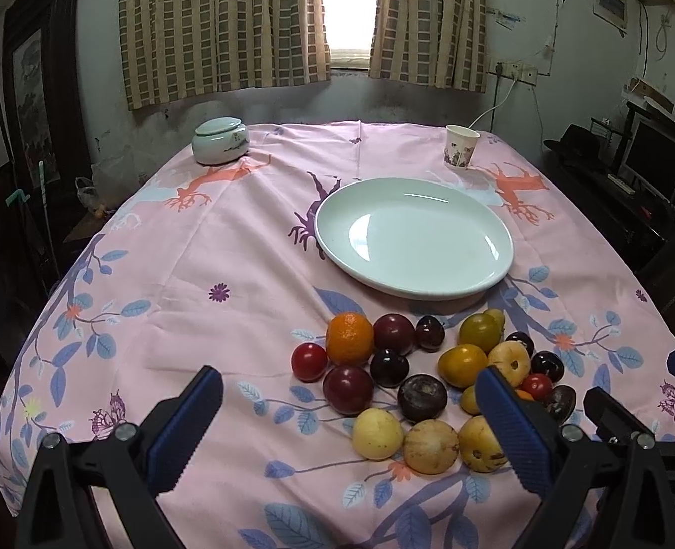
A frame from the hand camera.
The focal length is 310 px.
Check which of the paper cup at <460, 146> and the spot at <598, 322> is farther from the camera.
The paper cup at <460, 146>
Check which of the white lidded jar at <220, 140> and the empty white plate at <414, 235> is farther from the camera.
The white lidded jar
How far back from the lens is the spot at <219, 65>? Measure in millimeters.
952mm
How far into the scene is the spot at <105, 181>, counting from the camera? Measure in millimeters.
889mm
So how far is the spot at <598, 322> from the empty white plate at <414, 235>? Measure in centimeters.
27.4cm
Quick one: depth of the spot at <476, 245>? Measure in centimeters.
38.4cm
